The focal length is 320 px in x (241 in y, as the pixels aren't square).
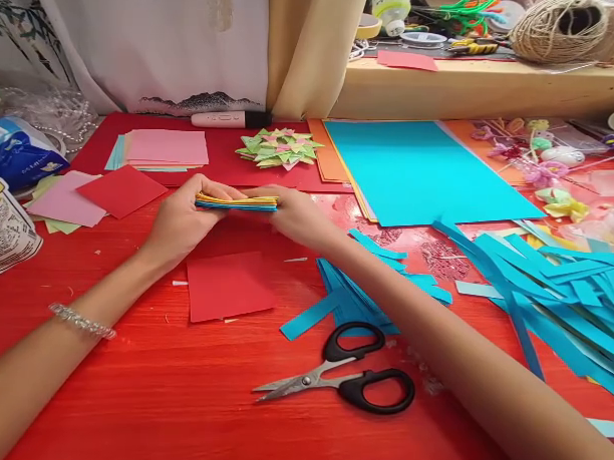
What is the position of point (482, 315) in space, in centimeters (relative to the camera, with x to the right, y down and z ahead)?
(15.3, 9.6, 32.7)

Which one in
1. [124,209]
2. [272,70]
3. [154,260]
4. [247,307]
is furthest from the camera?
[272,70]

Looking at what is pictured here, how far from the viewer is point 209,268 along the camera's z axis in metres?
0.31

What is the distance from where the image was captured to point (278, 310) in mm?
299

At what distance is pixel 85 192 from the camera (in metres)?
0.35

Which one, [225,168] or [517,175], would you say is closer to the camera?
[225,168]

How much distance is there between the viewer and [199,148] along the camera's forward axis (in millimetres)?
440

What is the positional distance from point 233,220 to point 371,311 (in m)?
0.18

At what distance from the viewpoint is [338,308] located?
30.6 centimetres

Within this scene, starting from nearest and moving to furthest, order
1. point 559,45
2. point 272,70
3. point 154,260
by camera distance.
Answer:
point 154,260
point 272,70
point 559,45

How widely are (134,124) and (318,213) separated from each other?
0.38 m

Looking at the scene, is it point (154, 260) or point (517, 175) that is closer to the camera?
point (154, 260)

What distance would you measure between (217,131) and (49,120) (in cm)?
23.9

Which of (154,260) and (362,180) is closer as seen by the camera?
(154,260)

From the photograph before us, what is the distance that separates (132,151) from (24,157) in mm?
127

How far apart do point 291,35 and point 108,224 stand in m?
0.38

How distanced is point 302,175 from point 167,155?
0.20 metres

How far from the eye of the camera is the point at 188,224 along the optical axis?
10.57 inches

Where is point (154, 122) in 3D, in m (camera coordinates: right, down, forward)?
(-0.251, -0.232, 0.465)

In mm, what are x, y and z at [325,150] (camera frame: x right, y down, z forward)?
(28, -161, 469)

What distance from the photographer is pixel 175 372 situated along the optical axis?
0.846 ft

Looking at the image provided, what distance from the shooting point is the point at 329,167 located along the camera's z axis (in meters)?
0.44

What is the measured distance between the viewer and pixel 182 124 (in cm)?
47.5
